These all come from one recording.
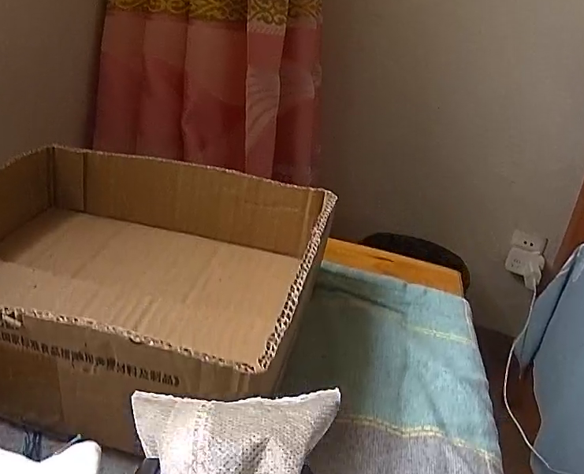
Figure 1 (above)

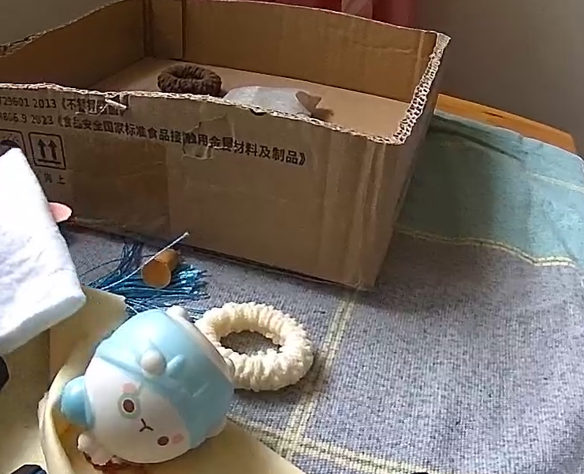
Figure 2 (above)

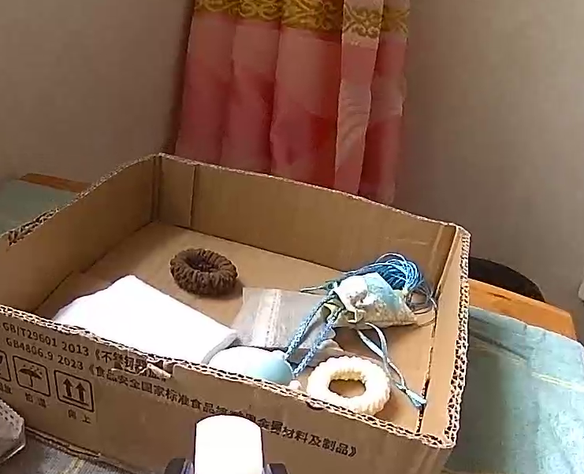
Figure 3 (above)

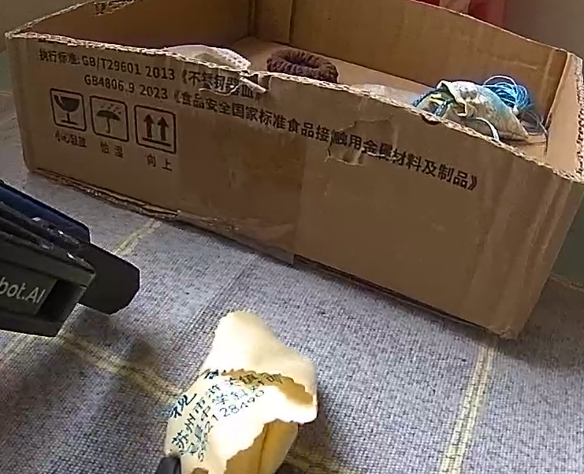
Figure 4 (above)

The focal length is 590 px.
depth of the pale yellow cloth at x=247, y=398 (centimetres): 13.2
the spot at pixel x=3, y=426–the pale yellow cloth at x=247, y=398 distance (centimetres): 8.8
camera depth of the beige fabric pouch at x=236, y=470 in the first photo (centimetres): 12.2
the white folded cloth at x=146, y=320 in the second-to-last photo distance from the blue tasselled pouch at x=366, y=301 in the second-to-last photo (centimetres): 13.5
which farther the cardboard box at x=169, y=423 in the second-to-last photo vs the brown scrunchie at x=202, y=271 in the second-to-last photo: brown scrunchie
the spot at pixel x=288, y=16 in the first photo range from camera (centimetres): 93.4
